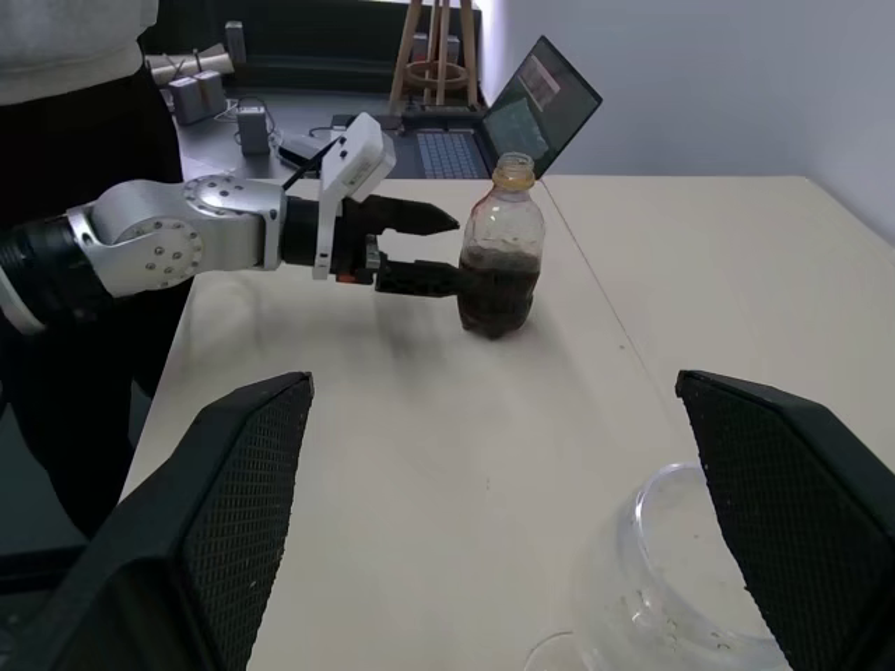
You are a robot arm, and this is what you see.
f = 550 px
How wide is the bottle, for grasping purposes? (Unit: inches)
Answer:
2.4
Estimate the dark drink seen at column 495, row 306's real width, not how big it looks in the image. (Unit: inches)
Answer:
2.3
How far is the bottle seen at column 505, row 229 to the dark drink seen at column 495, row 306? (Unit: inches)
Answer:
2.6
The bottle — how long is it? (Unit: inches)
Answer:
5.9
